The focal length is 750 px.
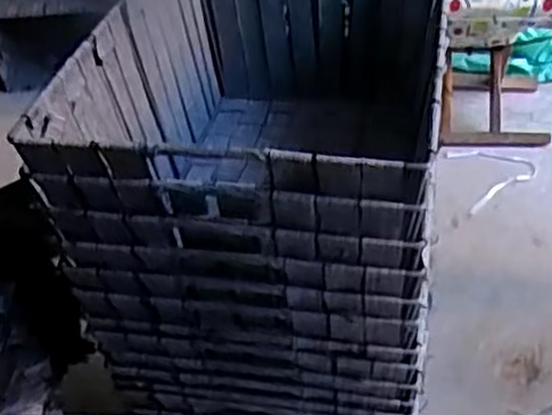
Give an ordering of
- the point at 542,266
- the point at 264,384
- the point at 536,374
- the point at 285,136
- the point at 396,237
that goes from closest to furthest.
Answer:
the point at 396,237
the point at 264,384
the point at 285,136
the point at 536,374
the point at 542,266

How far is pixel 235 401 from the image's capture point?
24.62 inches

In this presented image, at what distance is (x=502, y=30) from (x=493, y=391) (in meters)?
0.640

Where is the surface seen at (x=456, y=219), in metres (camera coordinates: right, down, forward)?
(0.324, 0.021, 1.337)

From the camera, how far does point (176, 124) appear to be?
71.0cm

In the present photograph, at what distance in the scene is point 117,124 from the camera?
1.961 ft

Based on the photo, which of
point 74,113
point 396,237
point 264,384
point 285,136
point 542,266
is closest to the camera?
point 396,237

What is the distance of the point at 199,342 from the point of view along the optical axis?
573 millimetres

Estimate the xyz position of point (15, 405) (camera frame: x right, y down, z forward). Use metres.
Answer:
(-0.197, 0.149, 0.568)

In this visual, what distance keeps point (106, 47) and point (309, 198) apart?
9.49 inches

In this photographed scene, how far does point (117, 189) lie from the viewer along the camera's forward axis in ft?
1.544

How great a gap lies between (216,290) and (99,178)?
0.117 metres

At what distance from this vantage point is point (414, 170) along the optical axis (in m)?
0.417

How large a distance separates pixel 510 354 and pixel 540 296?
0.130 meters

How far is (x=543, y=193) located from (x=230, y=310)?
3.256 ft

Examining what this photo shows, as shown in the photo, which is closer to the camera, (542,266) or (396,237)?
(396,237)

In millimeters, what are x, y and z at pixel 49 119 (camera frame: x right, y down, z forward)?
(-152, -59, 503)

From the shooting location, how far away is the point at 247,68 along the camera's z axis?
813mm

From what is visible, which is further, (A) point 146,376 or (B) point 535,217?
(B) point 535,217

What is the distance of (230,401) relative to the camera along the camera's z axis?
0.627m

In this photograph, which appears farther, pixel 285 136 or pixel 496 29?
pixel 496 29

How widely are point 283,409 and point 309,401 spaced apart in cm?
2.8

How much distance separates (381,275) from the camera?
0.478 m
